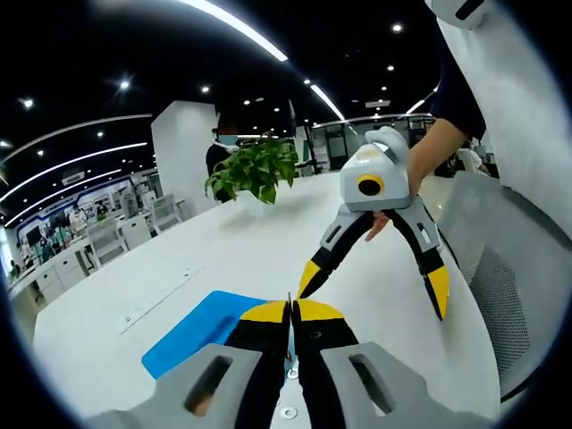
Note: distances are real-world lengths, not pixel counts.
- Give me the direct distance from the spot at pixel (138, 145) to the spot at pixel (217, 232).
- 518 centimetres
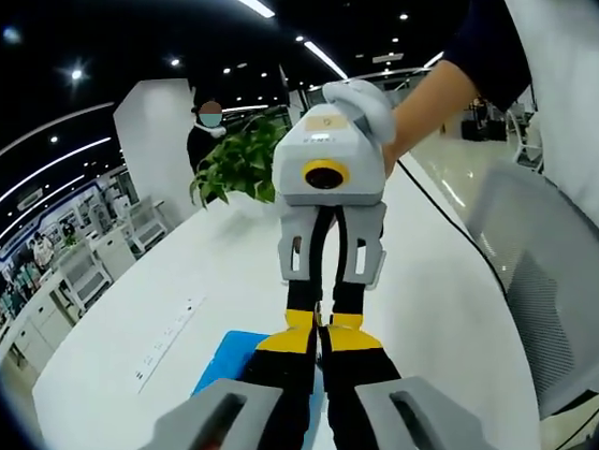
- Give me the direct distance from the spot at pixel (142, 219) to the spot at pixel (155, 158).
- 93 centimetres
